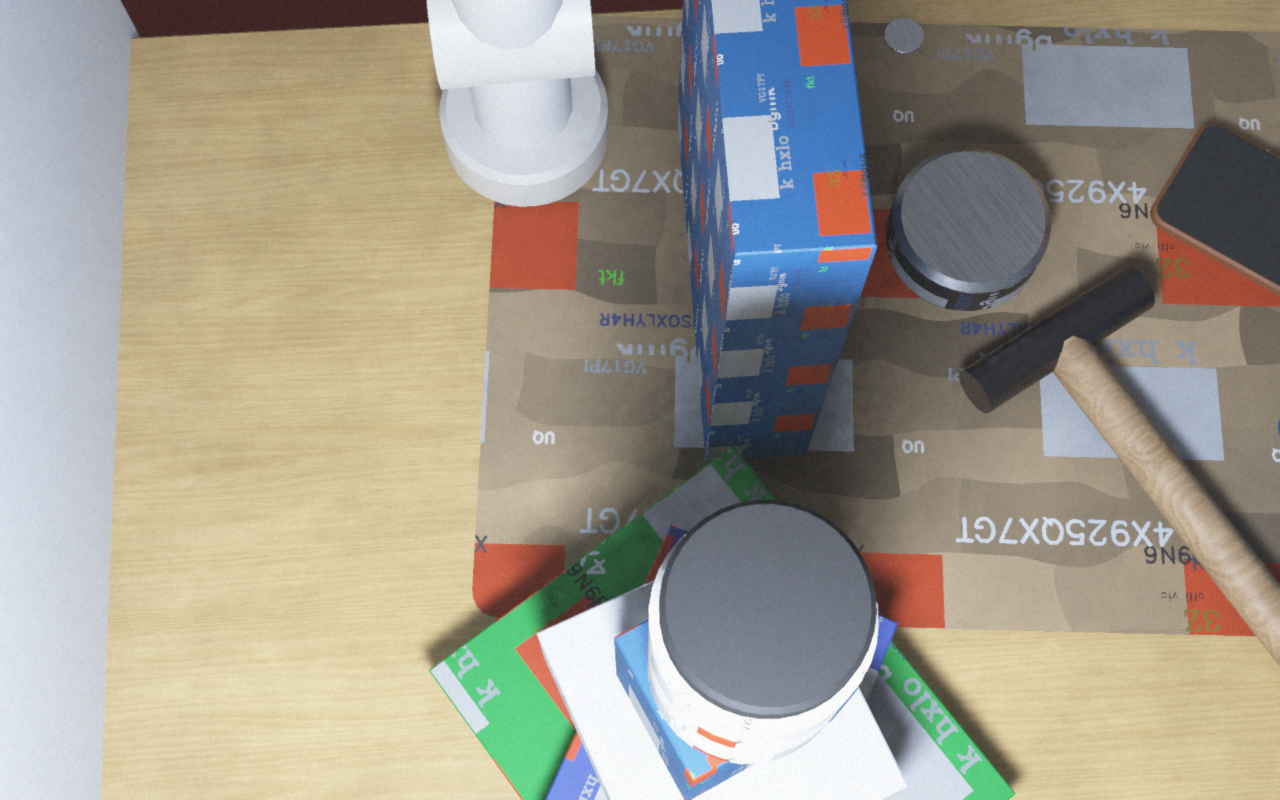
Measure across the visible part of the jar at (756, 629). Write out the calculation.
Actual size ≈ 7.3 cm
Edge pixels: (666, 556), (843, 701)
Apparent size = √((843 − 666)² + (701 − 556)²) = 229 px
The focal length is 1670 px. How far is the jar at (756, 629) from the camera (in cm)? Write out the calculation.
Distance = focal length × actual size ÷ apparent size = 1670 × 7.3 ÷ 229 = 53.2 cm
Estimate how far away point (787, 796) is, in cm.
70.6
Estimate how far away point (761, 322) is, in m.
0.69
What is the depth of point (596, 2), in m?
1.70
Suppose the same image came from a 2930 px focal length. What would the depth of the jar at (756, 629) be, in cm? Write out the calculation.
Distance = focal length × actual size ÷ apparent size = 2930 × 7.3 ÷ 229 = 93.4 cm
